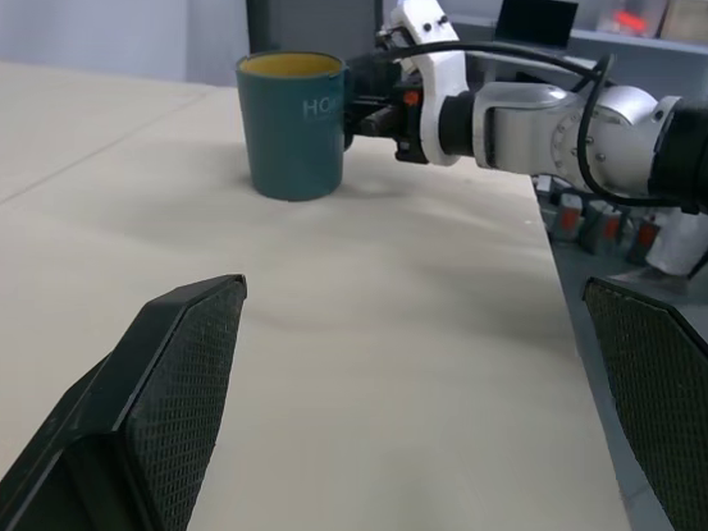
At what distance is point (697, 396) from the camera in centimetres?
6.6

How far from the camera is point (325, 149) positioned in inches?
15.34

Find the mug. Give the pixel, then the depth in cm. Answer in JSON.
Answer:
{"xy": [291, 127], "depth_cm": 37.0}

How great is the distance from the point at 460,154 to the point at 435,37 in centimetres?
8.5

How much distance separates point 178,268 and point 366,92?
0.202 metres

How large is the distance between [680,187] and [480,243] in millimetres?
125

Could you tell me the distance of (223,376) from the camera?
89mm

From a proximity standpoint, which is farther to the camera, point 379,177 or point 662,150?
point 379,177

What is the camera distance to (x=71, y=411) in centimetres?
6.2

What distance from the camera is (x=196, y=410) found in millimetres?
77

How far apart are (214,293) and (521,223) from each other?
336 mm

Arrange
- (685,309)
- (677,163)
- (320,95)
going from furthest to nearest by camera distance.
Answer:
(320,95), (677,163), (685,309)

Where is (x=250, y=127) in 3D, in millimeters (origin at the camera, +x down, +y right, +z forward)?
(-104, -77, 380)

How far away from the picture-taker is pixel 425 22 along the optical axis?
1.160 feet

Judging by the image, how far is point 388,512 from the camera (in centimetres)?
18.2

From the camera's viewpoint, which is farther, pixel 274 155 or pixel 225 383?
pixel 274 155

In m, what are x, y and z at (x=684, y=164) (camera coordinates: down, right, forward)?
(-0.055, 0.180, 0.266)

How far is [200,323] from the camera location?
0.080 meters
